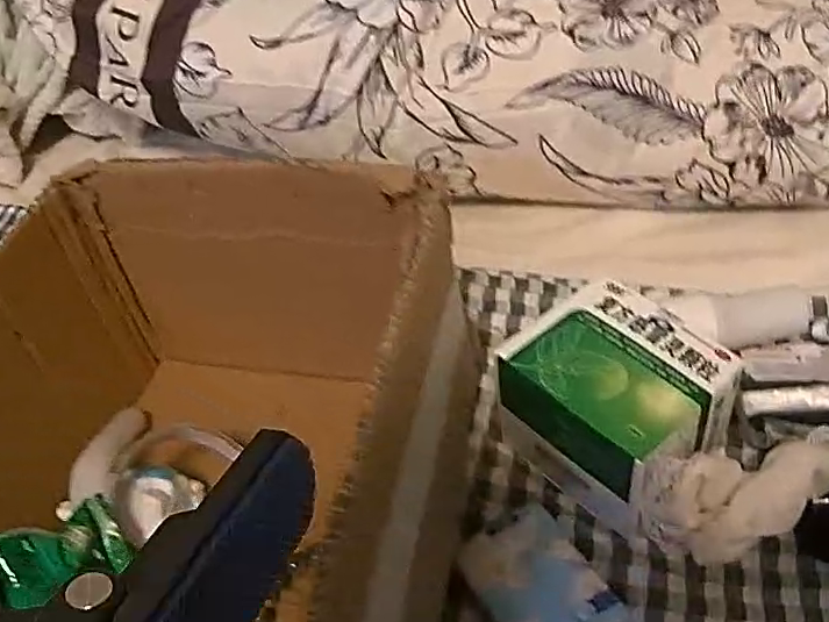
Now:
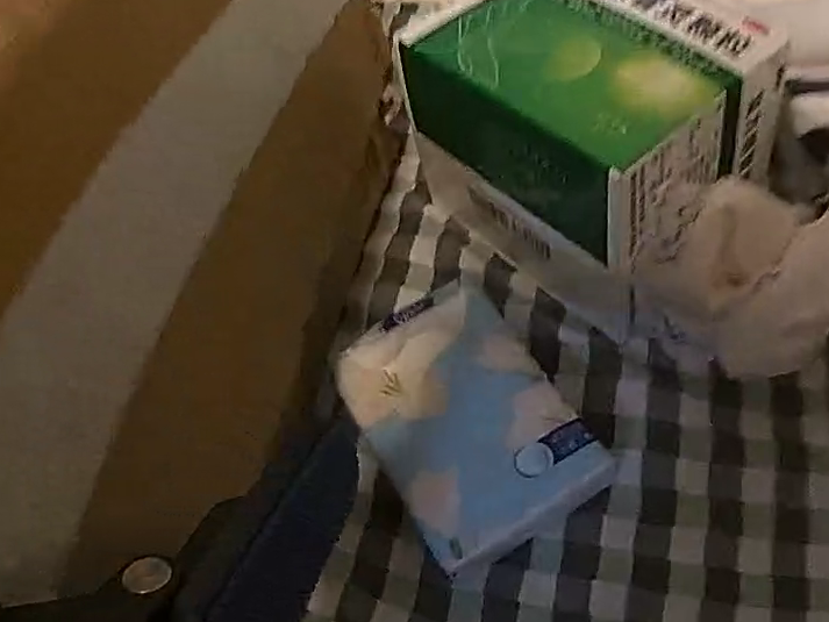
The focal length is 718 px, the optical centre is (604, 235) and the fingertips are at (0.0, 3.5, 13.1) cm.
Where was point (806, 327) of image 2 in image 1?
[744, 538]
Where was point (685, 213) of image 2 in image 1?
[675, 476]
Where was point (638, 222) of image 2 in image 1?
[648, 481]
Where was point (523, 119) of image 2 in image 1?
[581, 421]
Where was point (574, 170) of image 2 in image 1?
[612, 454]
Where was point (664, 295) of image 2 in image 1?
[660, 518]
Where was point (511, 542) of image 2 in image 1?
out of view
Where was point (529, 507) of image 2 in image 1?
out of view
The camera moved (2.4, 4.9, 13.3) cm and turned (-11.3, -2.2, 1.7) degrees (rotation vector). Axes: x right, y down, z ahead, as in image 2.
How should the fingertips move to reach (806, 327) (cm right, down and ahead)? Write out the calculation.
In image 1: (744, 538)
Lens distortion: too large to triangulate
Estimated depth ≈ 17.6 cm
Right of the camera ≈ 5.1 cm
Down from the camera ≈ 2.3 cm
Offset = (right, down, depth) - fingertips = (5.1, 2.3, 17.6) - (0.0, 3.5, 13.1) = (5.1, -1.2, 4.5) cm
Between the fingers? no
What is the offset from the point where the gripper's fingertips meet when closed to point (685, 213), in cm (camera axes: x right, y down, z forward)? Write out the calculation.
In image 1: (675, 476)
Lens distortion: too large to triangulate
Estimated depth ≈ 17.9 cm
Right of the camera = (x - centre x) · depth / focal length = (685 - 604) · 17.9 / 718 = 2.0 cm
Down from the camera = (y - centre y) · depth / focal length = (213 - 235) · 17.9 / 718 = -0.5 cm
Offset = (right, down, depth) - fingertips = (2.0, -0.5, 17.9) - (0.0, 3.5, 13.1) = (2.0, -4.0, 4.8) cm
Between the fingers? no
